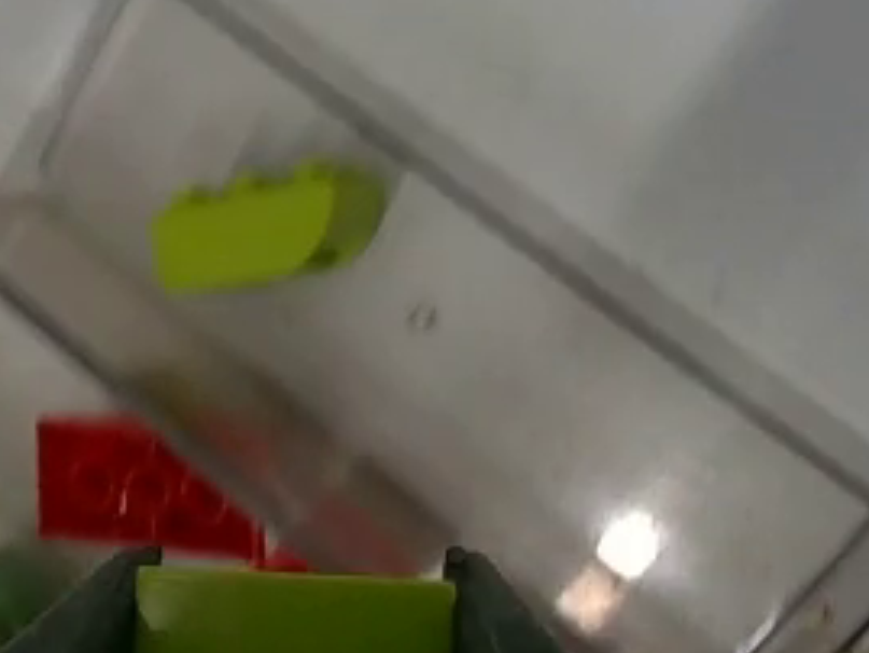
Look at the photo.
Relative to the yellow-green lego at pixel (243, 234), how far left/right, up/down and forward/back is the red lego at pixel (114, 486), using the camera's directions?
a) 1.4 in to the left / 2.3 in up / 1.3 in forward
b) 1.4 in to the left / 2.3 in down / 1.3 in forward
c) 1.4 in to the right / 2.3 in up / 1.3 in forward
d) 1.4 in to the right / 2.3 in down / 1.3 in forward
b) 1.4 in to the left / 2.3 in down / 1.3 in forward
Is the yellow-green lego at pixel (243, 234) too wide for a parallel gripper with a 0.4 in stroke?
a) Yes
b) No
a) Yes
